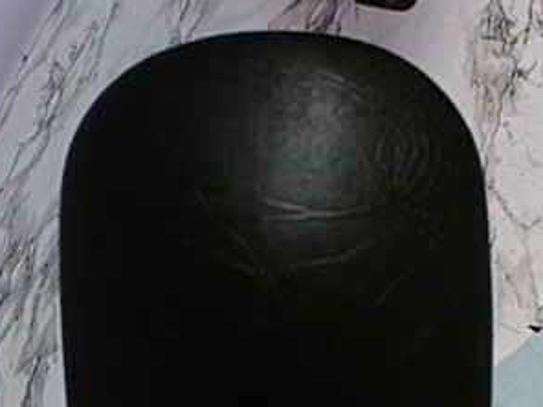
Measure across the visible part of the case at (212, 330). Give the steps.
True span ≈ 5.9 cm
Edges: (61, 330), (492, 330)
Span in the image = 492 − 61 = 431 px
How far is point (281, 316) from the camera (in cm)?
7.6
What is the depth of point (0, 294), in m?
0.456
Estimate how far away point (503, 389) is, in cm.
25.1
